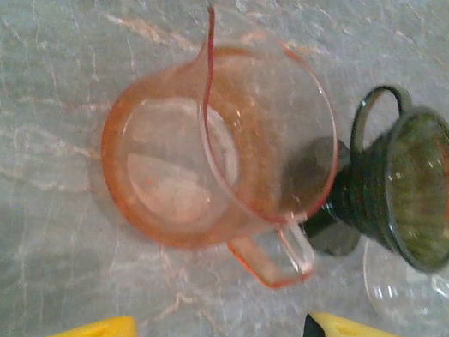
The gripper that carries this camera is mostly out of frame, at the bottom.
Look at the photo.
<question>tcp to the dark green dripper @ (413, 194) along the approach axis, how far
I need it in mm. Tell me briefly.</question>
<answer>Something like 164 mm.</answer>
<question>Looking at the image, is the dark green dripper @ (413, 194) situated on the gripper's left or right? Answer in a sentence.</question>
<answer>That's right.</answer>
